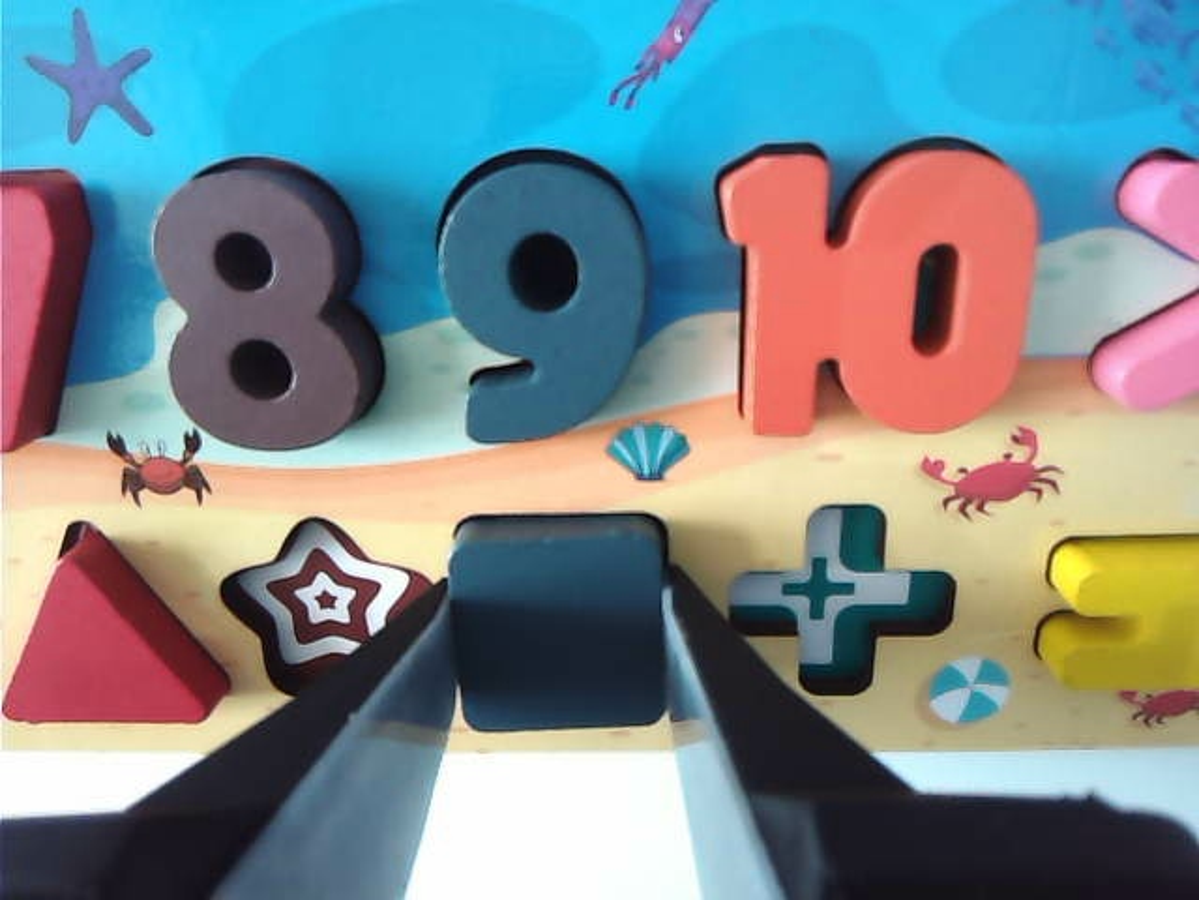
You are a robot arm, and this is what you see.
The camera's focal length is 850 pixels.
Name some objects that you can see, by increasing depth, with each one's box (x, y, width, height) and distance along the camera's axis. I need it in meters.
1. colorful wooden puzzle board: [2, 0, 1197, 750], 0.112 m
2. pink block: [1090, 294, 109, 117], 0.114 m
3. orange number 10 block: [718, 146, 320, 289], 0.117 m
4. yellow block: [1036, 534, 163, 156], 0.130 m
5. red triangle block: [4, 523, 226, 201], 0.136 m

